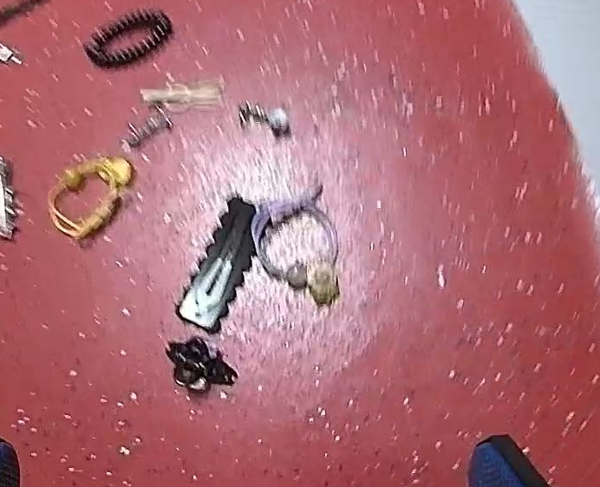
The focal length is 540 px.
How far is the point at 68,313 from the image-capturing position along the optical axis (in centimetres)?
31.0

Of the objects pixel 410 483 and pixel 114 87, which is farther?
pixel 114 87

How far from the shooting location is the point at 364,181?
0.323 metres

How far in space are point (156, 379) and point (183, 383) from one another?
18mm

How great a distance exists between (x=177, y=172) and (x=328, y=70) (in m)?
0.122

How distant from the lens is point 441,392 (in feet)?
0.941

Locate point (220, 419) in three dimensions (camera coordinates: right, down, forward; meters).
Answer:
(-0.044, 0.100, 0.288)

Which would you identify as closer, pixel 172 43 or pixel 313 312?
pixel 313 312

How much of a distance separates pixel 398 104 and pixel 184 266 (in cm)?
17.2

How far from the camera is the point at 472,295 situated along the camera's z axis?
0.301 meters

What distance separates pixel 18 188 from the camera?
0.336 m

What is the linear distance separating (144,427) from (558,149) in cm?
31.7

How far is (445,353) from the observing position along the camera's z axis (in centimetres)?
29.3

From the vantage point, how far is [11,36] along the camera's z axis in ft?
1.239

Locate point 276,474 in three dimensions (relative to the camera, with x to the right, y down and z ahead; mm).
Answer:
(-11, 128, 278)

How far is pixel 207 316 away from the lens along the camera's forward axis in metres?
0.299

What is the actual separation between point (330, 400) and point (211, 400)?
68 millimetres

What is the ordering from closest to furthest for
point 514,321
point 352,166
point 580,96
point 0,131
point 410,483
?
point 410,483 < point 514,321 < point 352,166 < point 0,131 < point 580,96

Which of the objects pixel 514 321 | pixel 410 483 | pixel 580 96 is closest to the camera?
pixel 410 483

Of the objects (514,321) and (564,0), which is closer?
(514,321)

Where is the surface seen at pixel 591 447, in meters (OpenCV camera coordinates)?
(0.180, 0.117, 0.272)

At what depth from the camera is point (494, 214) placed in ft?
1.031

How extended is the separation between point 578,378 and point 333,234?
174 millimetres
